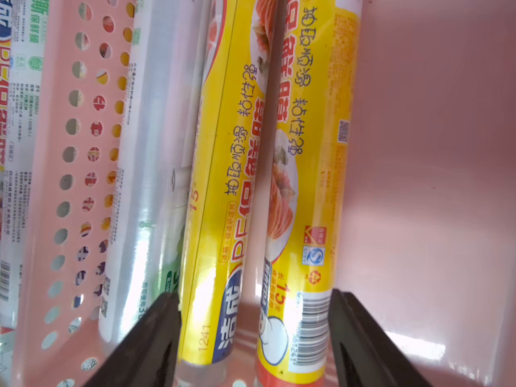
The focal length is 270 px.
[request] How far should the end effector advance along its axis to be level with the pink basket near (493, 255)?
[reply] About 46 mm.
[request] Does the pink basket appear on the left or right relative to the tool tip?
[reply] Right.
